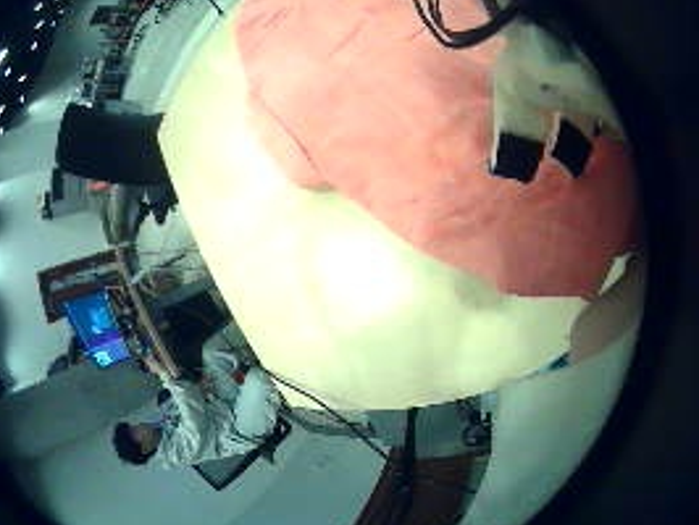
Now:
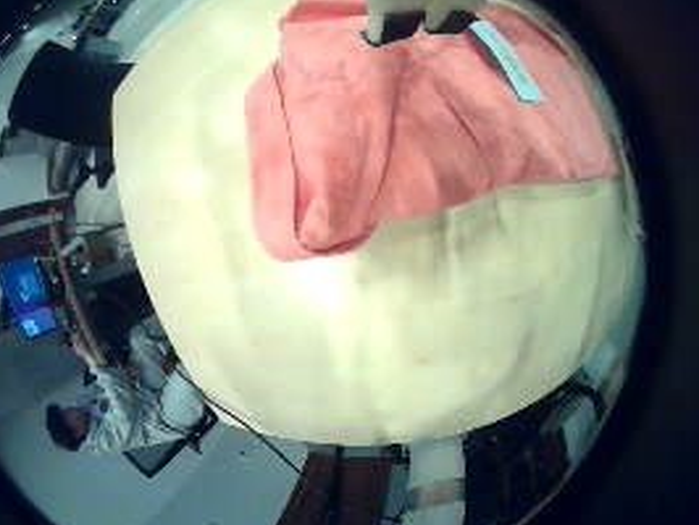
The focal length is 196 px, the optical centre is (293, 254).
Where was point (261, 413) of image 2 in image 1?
[327, 379]
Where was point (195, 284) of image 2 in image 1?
[254, 253]
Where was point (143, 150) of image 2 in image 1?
[196, 165]
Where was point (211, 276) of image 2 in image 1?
[266, 240]
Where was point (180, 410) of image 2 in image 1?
[253, 419]
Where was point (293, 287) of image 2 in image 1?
[329, 223]
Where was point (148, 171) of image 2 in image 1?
[204, 179]
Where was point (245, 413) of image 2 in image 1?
[312, 384]
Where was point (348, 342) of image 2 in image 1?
[389, 262]
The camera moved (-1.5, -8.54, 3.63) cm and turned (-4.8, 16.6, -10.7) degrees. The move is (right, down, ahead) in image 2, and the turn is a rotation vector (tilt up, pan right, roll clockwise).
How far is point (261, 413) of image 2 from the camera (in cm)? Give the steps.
In image 1: (327, 379)
Lens distortion: too large to triangulate
Estimated depth ≈ 27.3 cm
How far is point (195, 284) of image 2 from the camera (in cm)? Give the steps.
In image 1: (254, 253)
Lens distortion: small
Without the rotation = (254, 253) rotated by (4.8, -16.6, 10.7) degrees = (192, 222)
Parallax in y = 222 − 284 = -62 px
Pixels from centre = 222 − 254 = -32 px
Depth = (focal length × move down − pixels from centre × move ahead) ÷ parallax = (196 × (-8.54) − (-32) × 3.63) ÷ (-62) = (-1673.84 − (-116.16)) ÷ (-62) = -1557.68 ÷ (-62) = 25.1 cm
